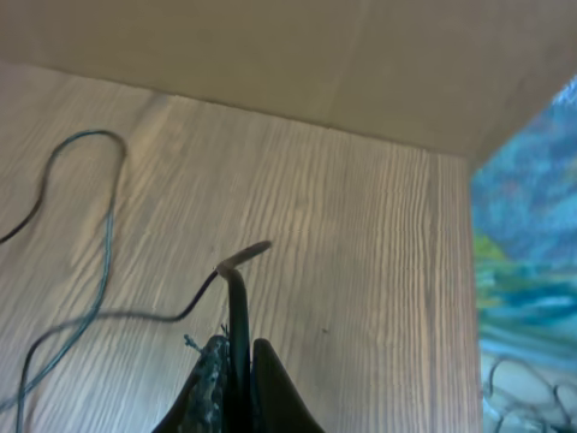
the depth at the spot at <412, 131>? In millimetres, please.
508 millimetres
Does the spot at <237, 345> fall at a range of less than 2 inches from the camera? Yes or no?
No
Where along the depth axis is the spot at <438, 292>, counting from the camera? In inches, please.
17.2 inches
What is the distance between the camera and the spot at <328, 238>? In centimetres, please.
44.6 centimetres
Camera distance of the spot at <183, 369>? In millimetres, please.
356 millimetres
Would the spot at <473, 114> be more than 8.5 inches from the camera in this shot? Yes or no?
Yes
